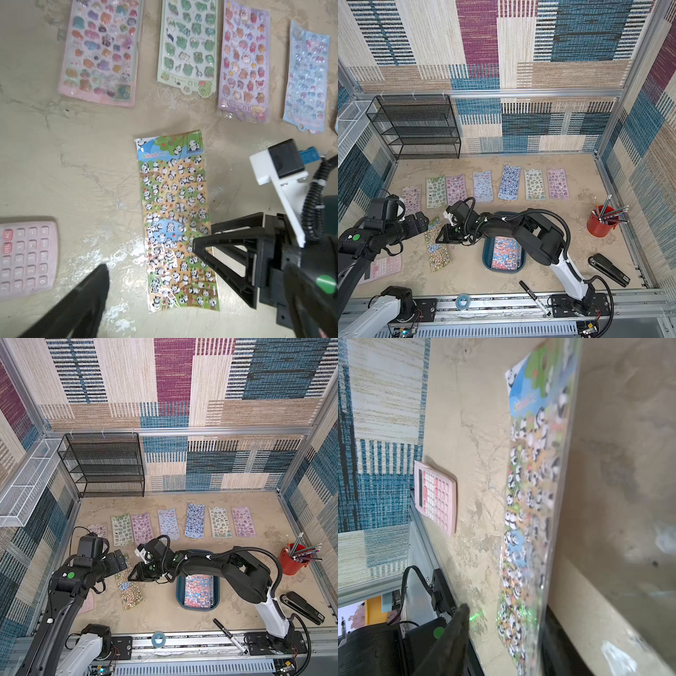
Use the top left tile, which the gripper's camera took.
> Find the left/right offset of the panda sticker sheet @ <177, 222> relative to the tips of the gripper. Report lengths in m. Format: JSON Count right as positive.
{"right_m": -0.029}
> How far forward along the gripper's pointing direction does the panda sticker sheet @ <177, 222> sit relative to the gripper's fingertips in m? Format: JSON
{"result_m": 0.148}
